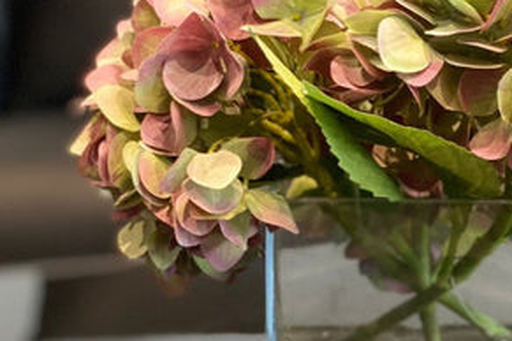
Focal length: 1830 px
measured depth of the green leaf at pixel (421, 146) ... 80.2 cm
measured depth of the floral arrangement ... 78.1 cm
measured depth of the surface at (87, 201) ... 192.0 cm
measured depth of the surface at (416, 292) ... 86.0 cm
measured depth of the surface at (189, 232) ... 80.6 cm
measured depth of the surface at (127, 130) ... 83.3 cm
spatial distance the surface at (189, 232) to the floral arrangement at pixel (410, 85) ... 11.9 cm
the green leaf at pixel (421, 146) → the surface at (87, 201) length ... 117.0 cm
